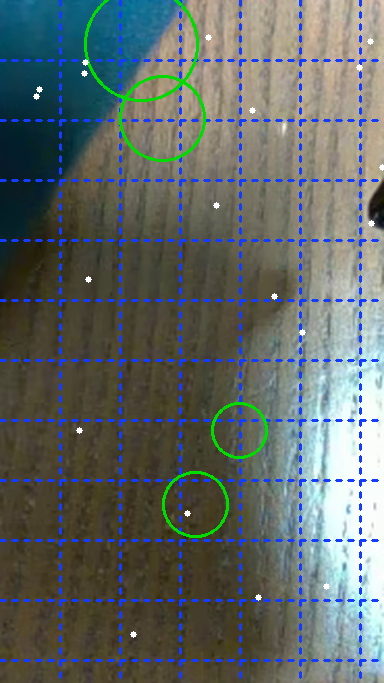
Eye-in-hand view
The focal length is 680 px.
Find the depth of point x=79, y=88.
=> 4.6 inches
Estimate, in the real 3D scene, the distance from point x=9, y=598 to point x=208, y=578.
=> 1.2 inches
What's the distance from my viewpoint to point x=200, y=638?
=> 3.7 inches
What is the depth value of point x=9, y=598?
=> 3.5 inches
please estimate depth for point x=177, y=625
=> 3.7 inches
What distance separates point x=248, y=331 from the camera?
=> 4.4 inches
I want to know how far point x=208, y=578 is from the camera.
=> 3.8 inches
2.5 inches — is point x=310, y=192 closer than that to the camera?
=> no
